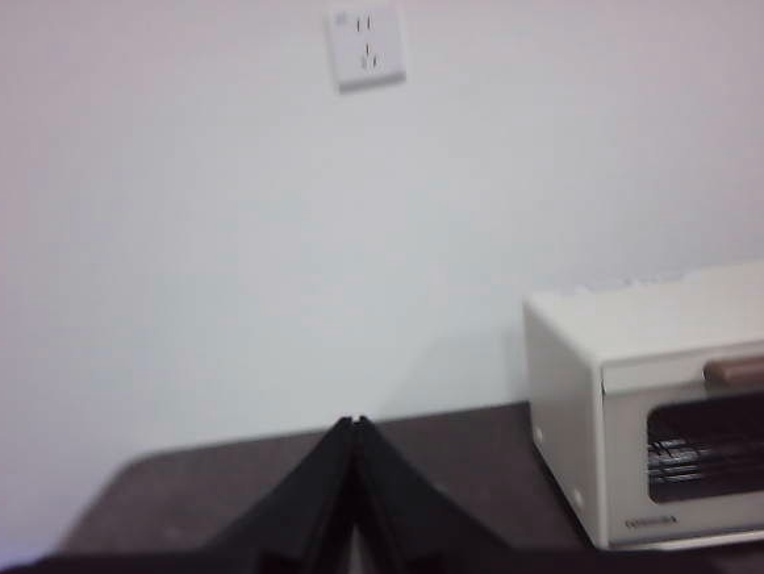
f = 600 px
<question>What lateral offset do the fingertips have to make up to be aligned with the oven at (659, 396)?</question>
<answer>Best guess: 23.1 cm right.</answer>
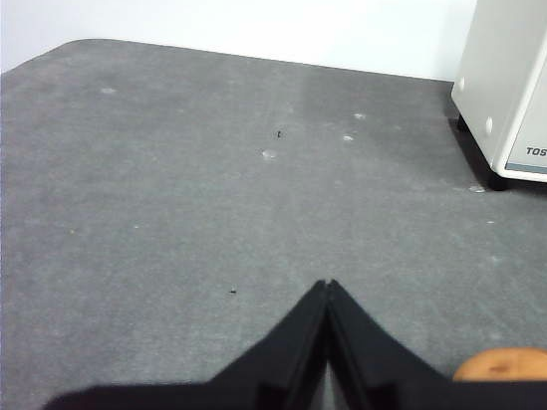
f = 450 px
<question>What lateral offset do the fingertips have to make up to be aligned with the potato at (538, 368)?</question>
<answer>Best guess: 9.3 cm right.</answer>
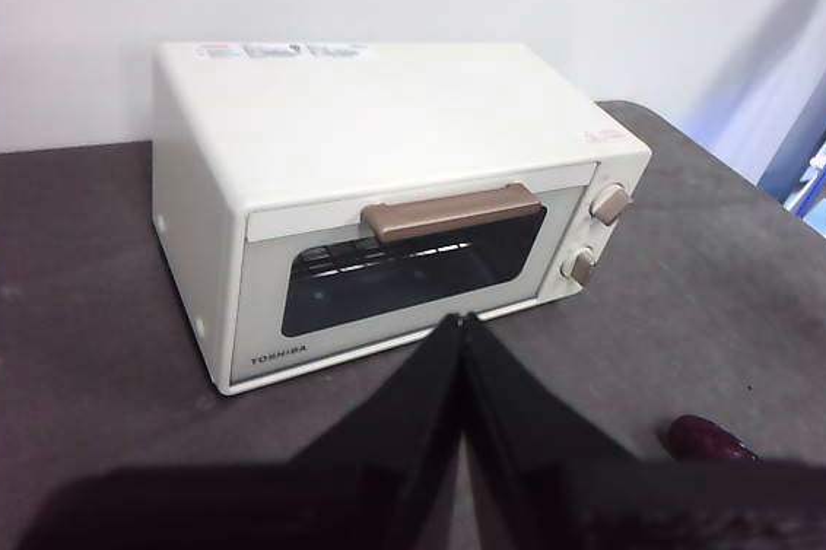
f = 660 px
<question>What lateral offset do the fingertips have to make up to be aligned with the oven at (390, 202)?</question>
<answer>Best guess: 4.8 cm left.</answer>
